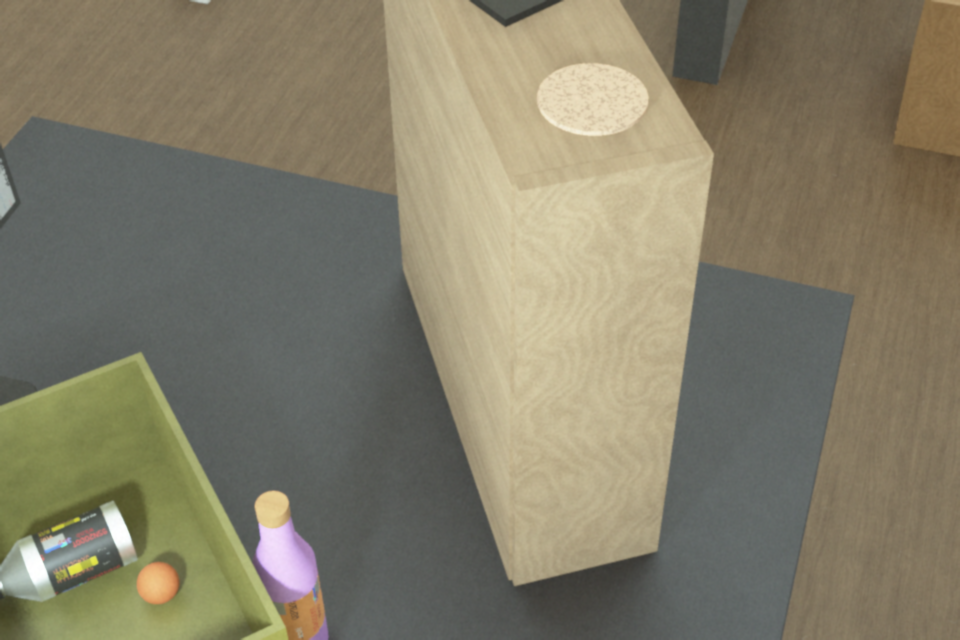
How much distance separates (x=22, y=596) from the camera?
142.3cm

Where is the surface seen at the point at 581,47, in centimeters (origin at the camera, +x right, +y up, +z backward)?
(8.7, 23.3, -119.1)

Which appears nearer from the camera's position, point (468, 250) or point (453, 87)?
point (453, 87)

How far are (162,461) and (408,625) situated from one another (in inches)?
14.03

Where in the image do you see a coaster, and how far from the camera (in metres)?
(592, 99), 1.135 metres

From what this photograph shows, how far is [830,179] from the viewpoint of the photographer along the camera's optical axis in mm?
3153

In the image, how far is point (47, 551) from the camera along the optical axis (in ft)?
4.65

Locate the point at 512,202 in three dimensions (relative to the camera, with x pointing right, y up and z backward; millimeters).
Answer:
(25, 91, -1082)

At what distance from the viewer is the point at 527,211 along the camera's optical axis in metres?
1.08

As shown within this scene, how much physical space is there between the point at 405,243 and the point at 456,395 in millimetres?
246

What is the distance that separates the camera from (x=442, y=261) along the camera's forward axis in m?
1.47

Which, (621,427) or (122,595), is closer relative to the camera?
(621,427)

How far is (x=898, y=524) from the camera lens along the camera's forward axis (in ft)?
8.21

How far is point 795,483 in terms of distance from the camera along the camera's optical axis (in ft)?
5.08

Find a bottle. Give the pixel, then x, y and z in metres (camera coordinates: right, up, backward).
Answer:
[288,570], at (-0.178, -0.233, -1.294)

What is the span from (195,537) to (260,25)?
2328 mm

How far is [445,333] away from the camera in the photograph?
154.9 centimetres

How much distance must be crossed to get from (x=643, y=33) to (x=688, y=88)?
24.8 cm
